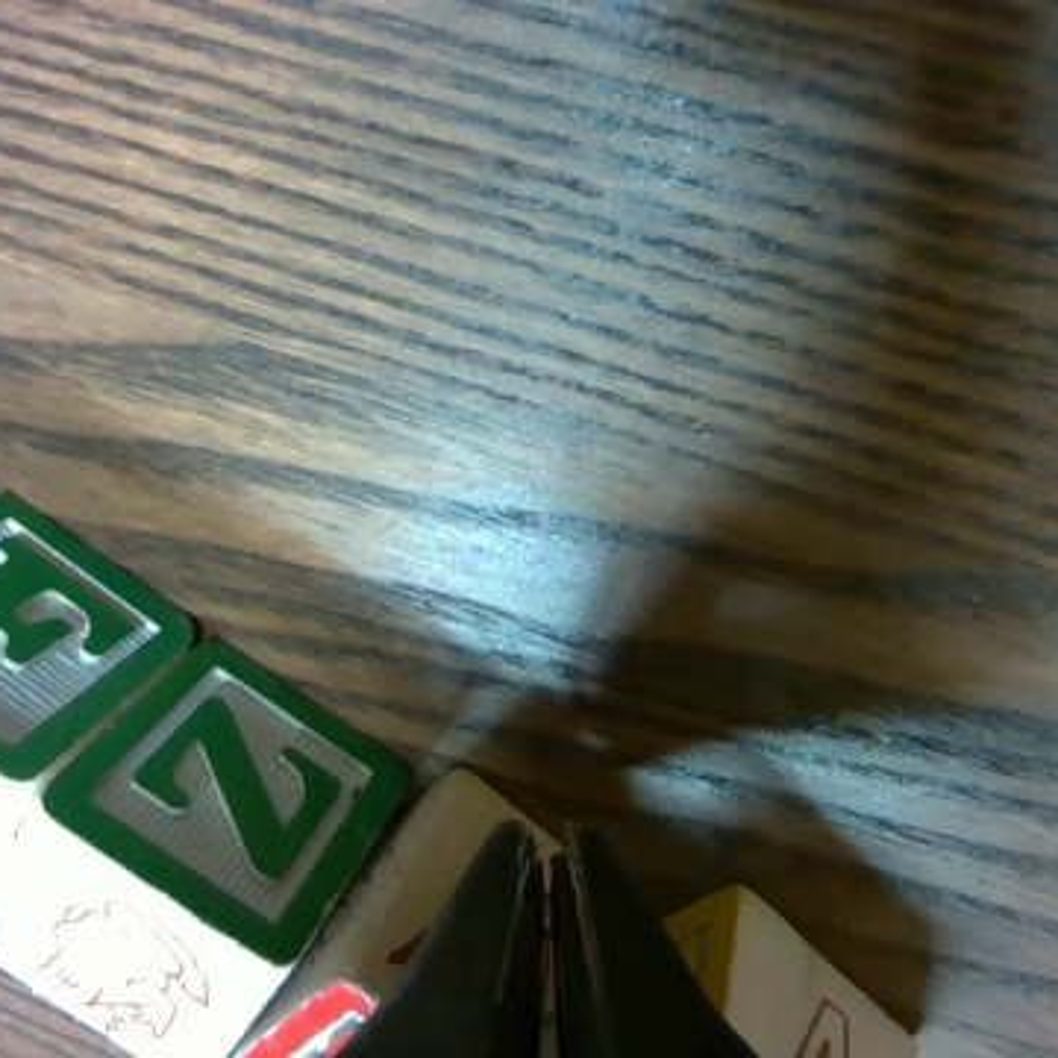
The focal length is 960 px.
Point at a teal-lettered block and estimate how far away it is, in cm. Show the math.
Pixel: (218, 809)
Edge pixels: (64, 769), (311, 939)
Apparent size = √((311 − 64)² + (939 − 769)²) = 300 px
Real size ≈ 3.0 cm
Depth = focal length × real size / apparent size = 960 × 3.0 / 300 = 9.6 cm
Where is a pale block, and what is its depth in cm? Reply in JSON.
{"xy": [800, 1015], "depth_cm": 10.1}
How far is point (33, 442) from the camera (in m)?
0.11
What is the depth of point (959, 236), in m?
0.07
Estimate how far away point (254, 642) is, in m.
0.11
